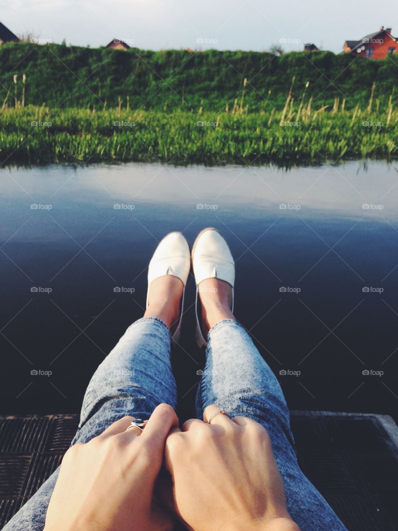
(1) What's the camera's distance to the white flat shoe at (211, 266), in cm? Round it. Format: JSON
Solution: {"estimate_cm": 78}
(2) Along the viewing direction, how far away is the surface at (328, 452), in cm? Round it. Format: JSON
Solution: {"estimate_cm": 53}
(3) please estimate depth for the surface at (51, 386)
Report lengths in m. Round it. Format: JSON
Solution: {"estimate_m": 0.59}
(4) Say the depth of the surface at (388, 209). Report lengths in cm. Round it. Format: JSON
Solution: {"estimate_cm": 97}
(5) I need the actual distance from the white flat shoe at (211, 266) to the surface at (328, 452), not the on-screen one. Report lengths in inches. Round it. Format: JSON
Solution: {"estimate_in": 14}
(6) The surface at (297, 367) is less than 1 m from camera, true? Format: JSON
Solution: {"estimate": true}
